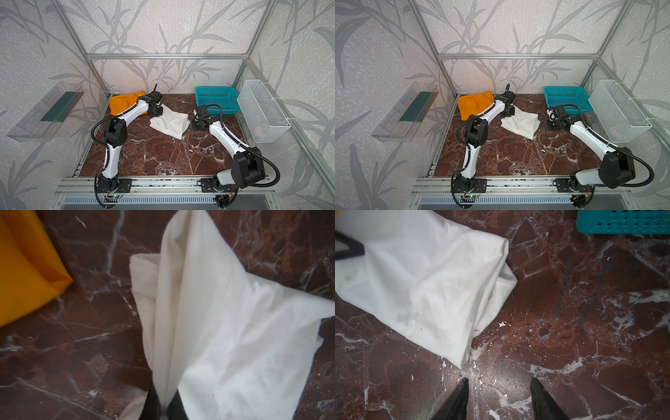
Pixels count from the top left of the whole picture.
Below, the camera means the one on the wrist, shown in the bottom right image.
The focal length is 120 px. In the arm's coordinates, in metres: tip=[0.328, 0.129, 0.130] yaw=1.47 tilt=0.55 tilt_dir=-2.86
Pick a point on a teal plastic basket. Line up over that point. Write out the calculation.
Teal plastic basket: pixel (625, 221)
Spot straight below the gripper: (512, 348)
Offset right in the picture ~ 0.146 m
Offset up in the picture ~ 0.162 m
Picture right, in the arm's axes = (cos(yaw), sin(yaw)) = (cos(1.47), sin(1.47)) = (0.101, 0.995)
Picture up, in the arm's axes = (-sin(yaw), cos(yaw)) = (-0.995, 0.101)
Move = offset right * picture right + offset up * picture up = 0.146 * (0.101, 0.995) + 0.162 * (-0.995, 0.101) = (-0.146, 0.162) m
Goal = tip + move = (0.328, 0.129) + (-0.146, 0.162) = (0.182, 0.291) m
Distance to move = sqrt((-0.146)**2 + 0.162**2) = 0.218 m
Lined up before moving (within 0.02 m)? 0.218 >= 0.02, so no
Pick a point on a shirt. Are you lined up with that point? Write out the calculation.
Shirt: pixel (416, 279)
Spot straight below the gripper: (512, 348)
Offset right in the picture ~ -0.164 m
Offset up in the picture ~ 0.115 m
Picture right, in the arm's axes = (cos(yaw), sin(yaw)) = (cos(1.47), sin(1.47)) = (0.101, 0.995)
Picture up, in the arm's axes = (-sin(yaw), cos(yaw)) = (-0.995, 0.101)
Move = offset right * picture right + offset up * picture up = -0.164 * (0.101, 0.995) + 0.115 * (-0.995, 0.101) = (-0.131, -0.152) m
Goal = tip + move = (0.328, 0.129) + (-0.131, -0.152) = (0.197, -0.023) m
Distance to move = sqrt((-0.131)**2 + (-0.152)**2) = 0.201 m
Lined up (within 0.02 m)? 0.201 >= 0.02, so no
